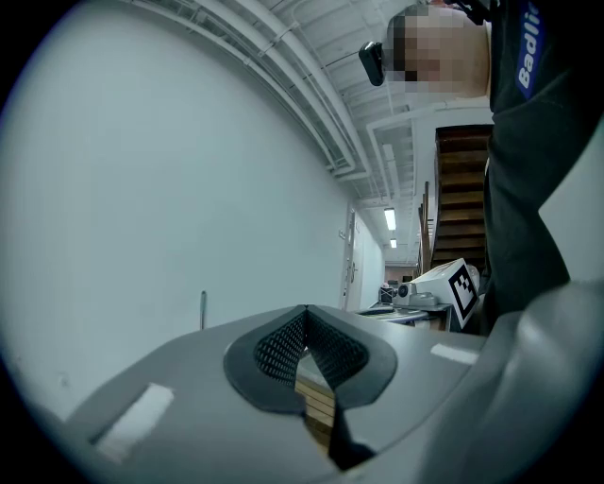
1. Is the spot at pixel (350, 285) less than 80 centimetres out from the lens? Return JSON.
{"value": false}
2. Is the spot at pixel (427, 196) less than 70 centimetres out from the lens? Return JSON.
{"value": false}
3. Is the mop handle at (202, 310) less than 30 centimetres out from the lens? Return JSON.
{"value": false}
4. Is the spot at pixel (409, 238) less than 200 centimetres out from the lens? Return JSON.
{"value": false}
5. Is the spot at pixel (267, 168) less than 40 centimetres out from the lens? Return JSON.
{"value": false}
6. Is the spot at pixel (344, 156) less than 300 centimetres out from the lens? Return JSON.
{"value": true}
